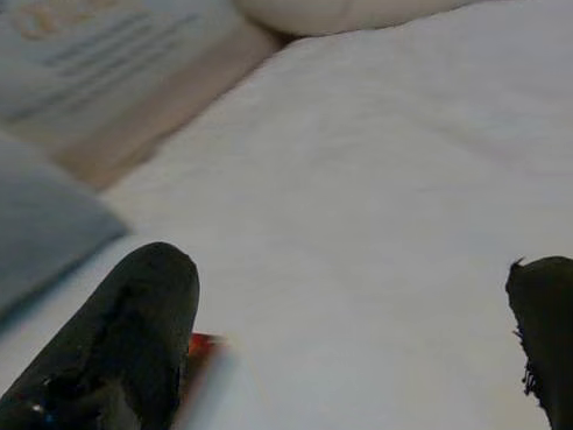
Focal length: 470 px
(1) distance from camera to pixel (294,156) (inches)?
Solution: It's about 22.0 inches away.
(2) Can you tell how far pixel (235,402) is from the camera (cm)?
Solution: Its depth is about 29.2 centimetres.
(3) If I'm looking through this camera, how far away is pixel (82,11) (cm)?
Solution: Estimated at 70.6 centimetres.
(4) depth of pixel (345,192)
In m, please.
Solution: Looks like 0.461 metres.
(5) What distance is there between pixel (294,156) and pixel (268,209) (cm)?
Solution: Around 10.7 centimetres.
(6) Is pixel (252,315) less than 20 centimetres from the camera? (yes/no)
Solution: No.
